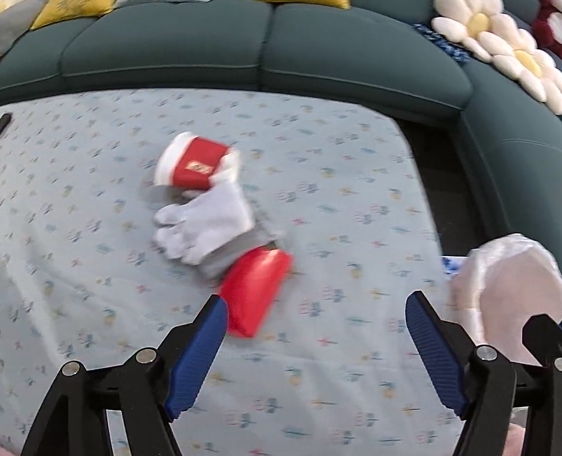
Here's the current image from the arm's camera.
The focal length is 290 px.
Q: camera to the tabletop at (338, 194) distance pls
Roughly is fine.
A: Roughly 36cm from the viewpoint.
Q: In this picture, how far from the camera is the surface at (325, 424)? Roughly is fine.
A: 23cm, roughly.
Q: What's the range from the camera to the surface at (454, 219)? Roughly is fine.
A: Around 94cm.
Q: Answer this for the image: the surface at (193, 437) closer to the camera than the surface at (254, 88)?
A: yes
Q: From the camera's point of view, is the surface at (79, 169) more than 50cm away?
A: no
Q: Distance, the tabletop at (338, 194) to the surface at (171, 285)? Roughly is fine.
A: Best guess: 23cm.
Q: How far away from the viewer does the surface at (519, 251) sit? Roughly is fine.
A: 32cm.
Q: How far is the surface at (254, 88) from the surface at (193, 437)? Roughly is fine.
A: 85cm
